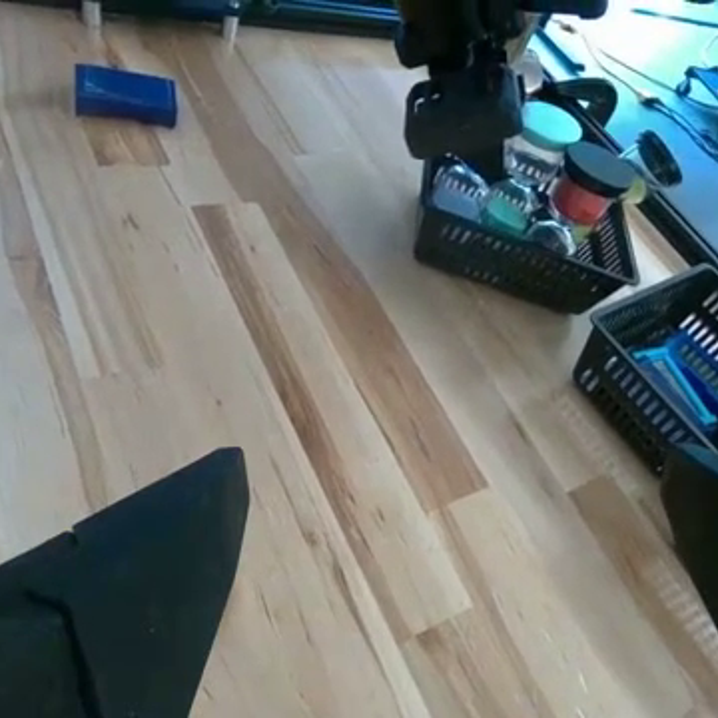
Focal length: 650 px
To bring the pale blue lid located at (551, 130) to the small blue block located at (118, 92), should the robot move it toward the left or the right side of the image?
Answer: Left
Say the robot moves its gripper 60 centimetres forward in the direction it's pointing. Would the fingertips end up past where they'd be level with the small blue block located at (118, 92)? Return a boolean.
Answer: True
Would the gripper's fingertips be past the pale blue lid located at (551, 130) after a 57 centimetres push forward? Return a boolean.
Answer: True
